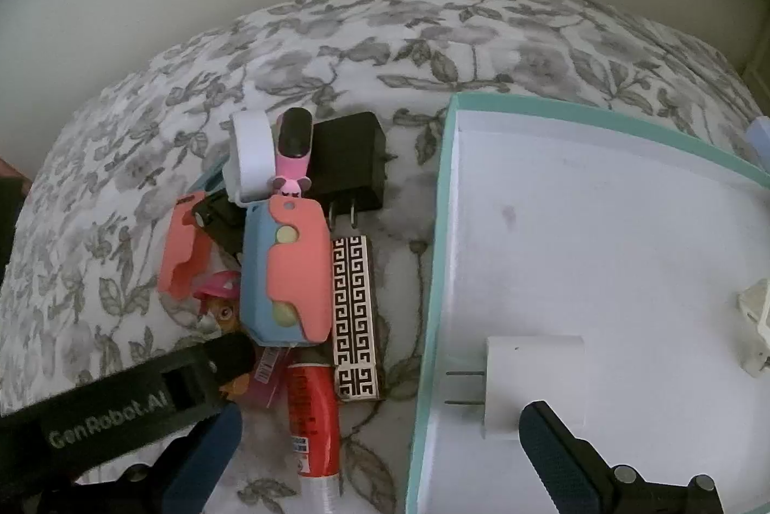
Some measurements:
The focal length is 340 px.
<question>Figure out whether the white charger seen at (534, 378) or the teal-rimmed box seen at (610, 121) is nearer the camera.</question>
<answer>the white charger</answer>
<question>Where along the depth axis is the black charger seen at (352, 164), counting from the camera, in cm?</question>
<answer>Around 16.0 centimeters.</answer>
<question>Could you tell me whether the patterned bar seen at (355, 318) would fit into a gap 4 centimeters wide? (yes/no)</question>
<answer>yes</answer>
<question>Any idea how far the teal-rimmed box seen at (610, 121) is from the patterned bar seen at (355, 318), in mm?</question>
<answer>185 millimeters or so.</answer>
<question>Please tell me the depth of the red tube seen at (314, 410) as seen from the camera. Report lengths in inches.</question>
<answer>It's roughly 5.5 inches from the lens.</answer>
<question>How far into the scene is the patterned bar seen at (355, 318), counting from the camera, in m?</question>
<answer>0.151 meters.</answer>
